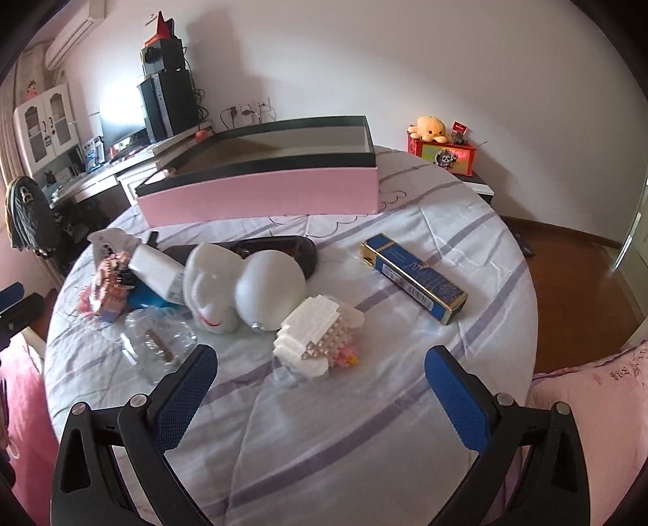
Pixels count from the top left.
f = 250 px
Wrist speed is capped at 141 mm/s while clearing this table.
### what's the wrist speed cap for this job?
141 mm/s

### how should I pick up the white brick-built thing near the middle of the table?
Grip it lightly around its solid body, since the small pieces could pop off.

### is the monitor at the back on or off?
The screen is glowing, so it looks on.

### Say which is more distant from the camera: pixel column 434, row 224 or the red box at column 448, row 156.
the red box at column 448, row 156

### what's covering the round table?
A white cloth with purplish-grey stripes.

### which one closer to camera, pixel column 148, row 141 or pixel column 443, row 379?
pixel column 443, row 379

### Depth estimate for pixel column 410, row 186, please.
258 millimetres

